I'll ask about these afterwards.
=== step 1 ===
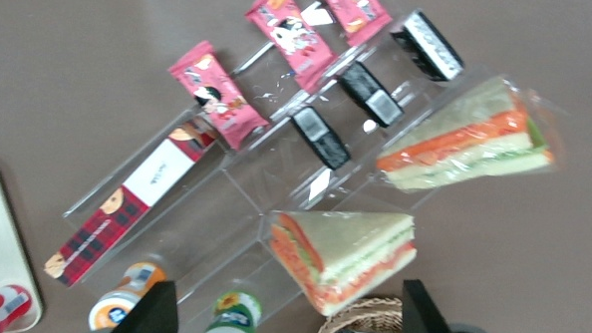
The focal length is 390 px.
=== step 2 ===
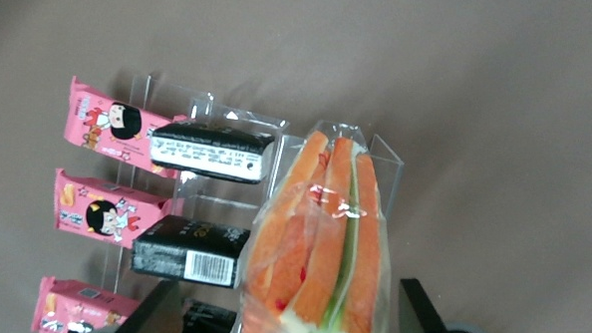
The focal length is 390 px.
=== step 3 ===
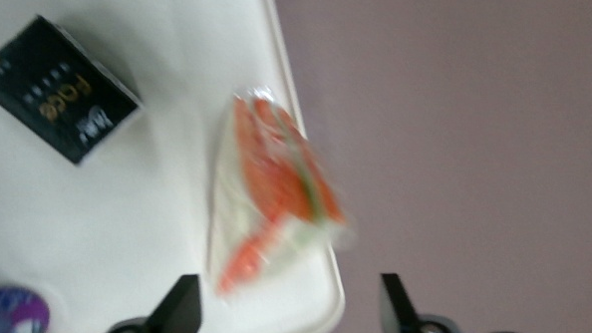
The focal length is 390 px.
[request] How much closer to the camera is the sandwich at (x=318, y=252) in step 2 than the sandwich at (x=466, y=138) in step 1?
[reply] 16.3 centimeters
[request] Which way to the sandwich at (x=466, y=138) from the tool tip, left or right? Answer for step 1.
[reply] Right
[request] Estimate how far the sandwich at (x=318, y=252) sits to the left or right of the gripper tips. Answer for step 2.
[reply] 1.0 centimeters to the right
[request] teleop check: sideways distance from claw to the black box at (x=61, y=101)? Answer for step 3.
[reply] 14.1 centimeters to the left
